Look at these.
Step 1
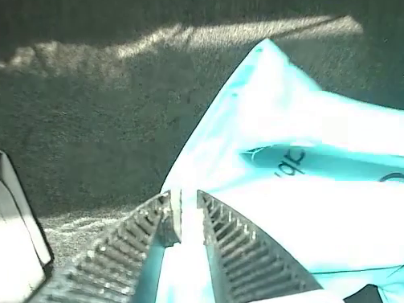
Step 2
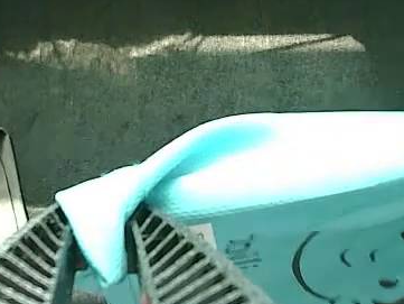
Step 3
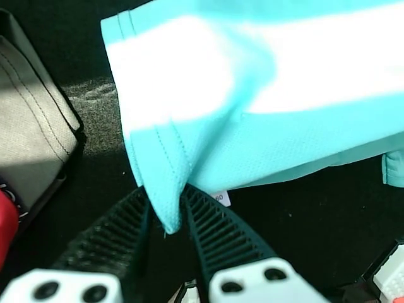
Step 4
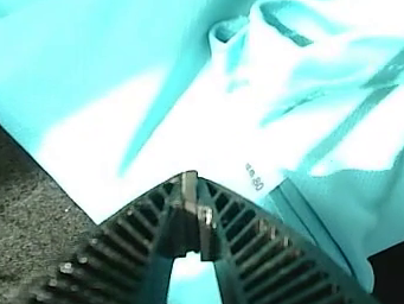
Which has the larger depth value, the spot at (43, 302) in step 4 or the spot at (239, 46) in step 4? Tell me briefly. The spot at (239, 46) in step 4 is further away.
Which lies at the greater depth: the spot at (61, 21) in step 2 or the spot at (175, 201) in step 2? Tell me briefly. The spot at (61, 21) in step 2 is farther.
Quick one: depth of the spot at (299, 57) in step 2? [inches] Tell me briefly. The camera is 13.7 in from the spot at (299, 57) in step 2.
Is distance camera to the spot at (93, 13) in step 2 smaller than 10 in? no
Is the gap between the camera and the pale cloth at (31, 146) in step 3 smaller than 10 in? yes
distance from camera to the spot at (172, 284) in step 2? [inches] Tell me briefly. Maybe 3.9 in.
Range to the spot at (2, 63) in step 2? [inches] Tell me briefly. It's 13.2 in away.
